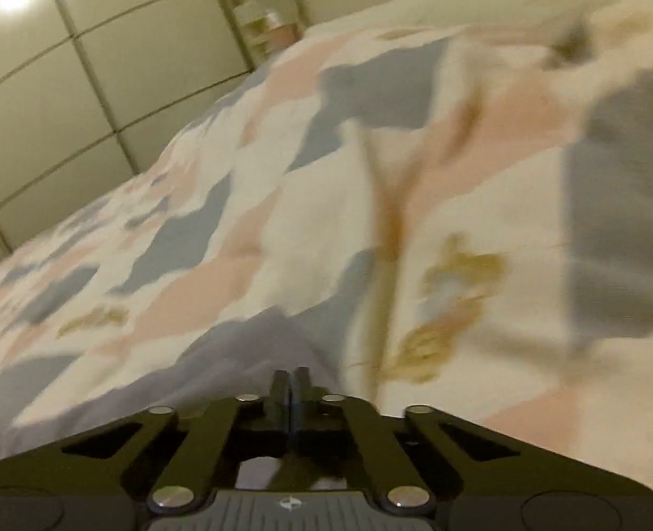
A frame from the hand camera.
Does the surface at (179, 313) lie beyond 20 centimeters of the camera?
Yes.

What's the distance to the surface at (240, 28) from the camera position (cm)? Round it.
About 192 centimeters.

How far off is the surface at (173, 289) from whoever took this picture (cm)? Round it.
About 34 centimeters.

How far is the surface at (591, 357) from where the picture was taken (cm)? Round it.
About 11 centimeters.

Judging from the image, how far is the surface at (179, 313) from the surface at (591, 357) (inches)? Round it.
About 11 inches.

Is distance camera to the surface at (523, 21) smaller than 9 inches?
No.

